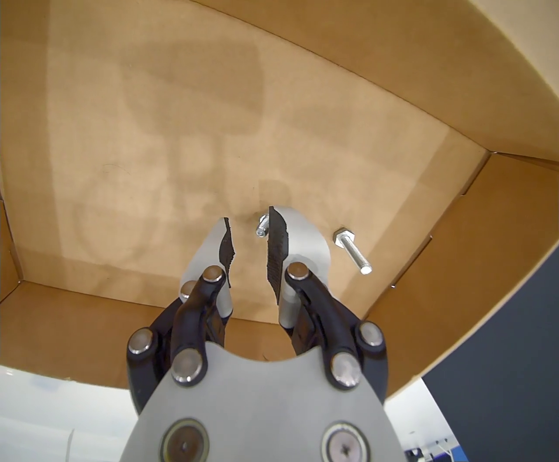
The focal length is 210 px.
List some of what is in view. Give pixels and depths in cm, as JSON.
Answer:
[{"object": "short threaded bolt", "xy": [262, 227], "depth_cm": 14.0}]

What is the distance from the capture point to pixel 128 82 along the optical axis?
104mm

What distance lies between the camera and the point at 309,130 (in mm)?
123

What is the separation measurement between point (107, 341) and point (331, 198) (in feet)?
0.602

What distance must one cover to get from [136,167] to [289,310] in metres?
0.117

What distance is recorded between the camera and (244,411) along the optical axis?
0.161 ft

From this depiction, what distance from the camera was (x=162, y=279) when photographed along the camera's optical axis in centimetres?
16.4

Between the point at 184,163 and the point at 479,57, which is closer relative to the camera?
the point at 479,57

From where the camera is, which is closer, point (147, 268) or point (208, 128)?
point (208, 128)

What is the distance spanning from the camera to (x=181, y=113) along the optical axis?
113mm

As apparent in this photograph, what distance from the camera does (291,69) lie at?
0.351 ft

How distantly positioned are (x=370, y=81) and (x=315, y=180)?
0.204 ft

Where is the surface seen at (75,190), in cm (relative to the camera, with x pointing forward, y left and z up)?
(12.7, 11.9, 2.0)

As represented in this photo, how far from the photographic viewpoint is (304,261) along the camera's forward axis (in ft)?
0.321

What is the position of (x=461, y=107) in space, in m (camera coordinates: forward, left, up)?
(0.099, -0.099, 0.059)

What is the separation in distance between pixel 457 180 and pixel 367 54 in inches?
4.64

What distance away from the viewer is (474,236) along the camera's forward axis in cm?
13.6

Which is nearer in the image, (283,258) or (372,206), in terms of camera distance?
(283,258)
